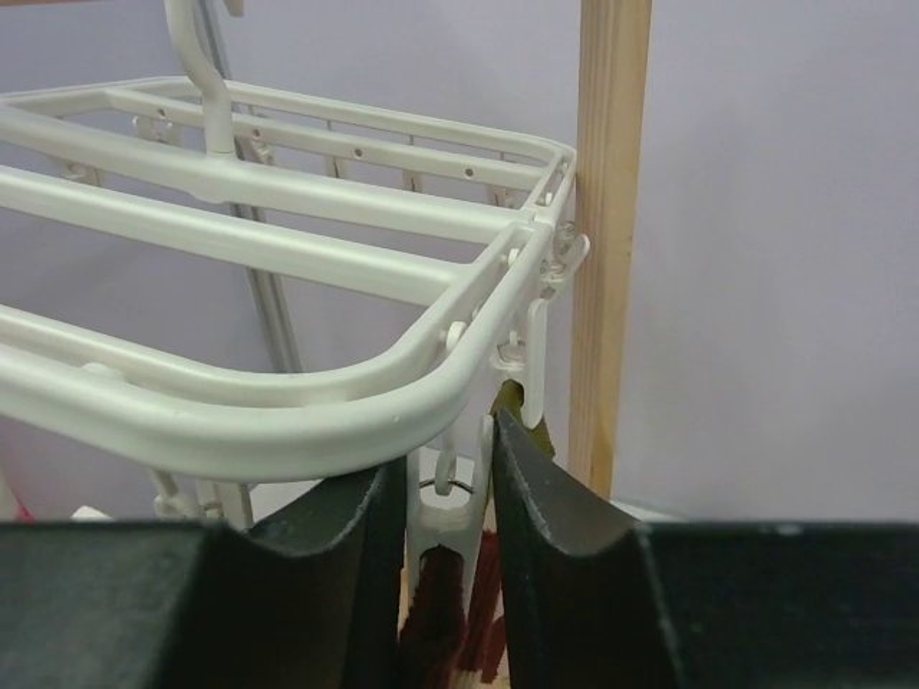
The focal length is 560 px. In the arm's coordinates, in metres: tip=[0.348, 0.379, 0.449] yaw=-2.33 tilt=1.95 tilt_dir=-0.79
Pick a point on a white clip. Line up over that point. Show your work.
White clip: pixel (451, 527)
Spot straight below the gripper: (449, 424)
Gap right in the image ≈ -0.001 m
Gap up in the image ≈ -0.018 m
Image right, in the arm's axes = (cos(yaw), sin(yaw)) = (cos(-2.33), sin(-2.33)) = (-0.688, -0.725)
Image up, in the arm's axes = (-sin(yaw), cos(yaw)) = (0.725, -0.688)
Move = gap right × image right + gap up × image up = -0.001 × (-0.688, -0.725) + (-0.018) × (0.725, -0.688) = (-0.012, 0.013) m
New position = tip + move = (0.348, 0.379) + (-0.012, 0.013) = (0.336, 0.392) m
Distance to move = √((-0.012)² + 0.013²) = 0.018 m
Lined up to begin with (within 0.02 m)? 0.018 < 0.02, so yes
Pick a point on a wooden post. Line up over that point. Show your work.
Wooden post: pixel (613, 25)
Spot straight below the gripper: (449, 424)
Gap right in the image ≈ 0.082 m
Gap up in the image ≈ 0.174 m
Image right, in the arm's axes = (cos(yaw), sin(yaw)) = (cos(-2.33), sin(-2.33)) = (-0.688, -0.725)
Image up, in the arm's axes = (-sin(yaw), cos(yaw)) = (0.725, -0.688)
Move = gap right × image right + gap up × image up = 0.082 × (-0.688, -0.725) + 0.174 × (0.725, -0.688) = (0.070, -0.179) m
New position = tip + move = (0.348, 0.379) + (0.070, -0.179) = (0.418, 0.200) m
Distance to move = √(0.070² + (-0.179)²) = 0.192 m
Lined up to begin with (within 0.02 m)? 0.192 ≥ 0.02, so no
